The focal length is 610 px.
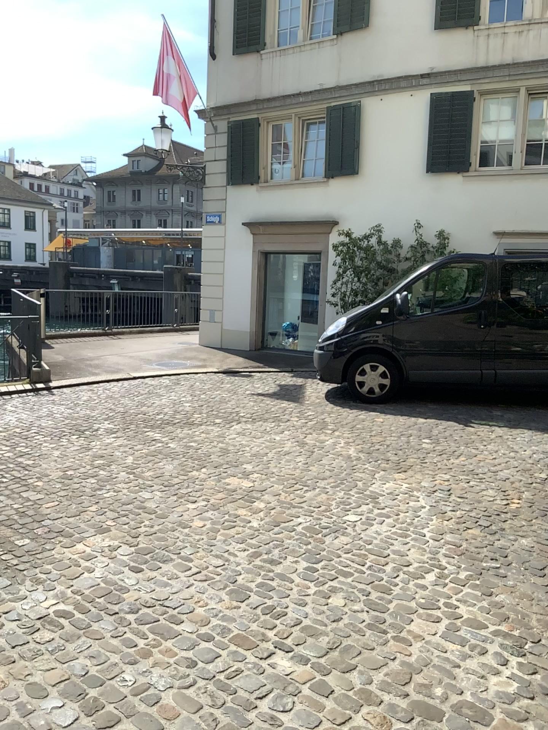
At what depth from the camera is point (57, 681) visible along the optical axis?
2262mm

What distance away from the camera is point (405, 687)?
2256 mm

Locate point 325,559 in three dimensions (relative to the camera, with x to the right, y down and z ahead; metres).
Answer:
(0.27, 1.06, 3.30)

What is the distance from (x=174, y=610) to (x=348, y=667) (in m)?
0.84

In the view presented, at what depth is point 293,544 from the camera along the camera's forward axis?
137 inches

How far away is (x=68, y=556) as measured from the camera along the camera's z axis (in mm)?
3273

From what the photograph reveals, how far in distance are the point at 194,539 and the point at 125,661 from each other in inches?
46.0

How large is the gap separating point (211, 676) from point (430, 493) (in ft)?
8.14

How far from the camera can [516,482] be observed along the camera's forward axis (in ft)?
15.4

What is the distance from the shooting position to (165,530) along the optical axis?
363 cm

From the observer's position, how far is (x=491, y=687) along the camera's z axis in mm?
2258

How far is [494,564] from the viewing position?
3.31 metres

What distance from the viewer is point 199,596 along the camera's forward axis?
289 cm

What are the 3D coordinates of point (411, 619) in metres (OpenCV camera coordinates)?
(0.60, 1.14, 2.72)

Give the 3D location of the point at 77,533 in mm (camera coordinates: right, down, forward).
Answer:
(-1147, 988, 3547)
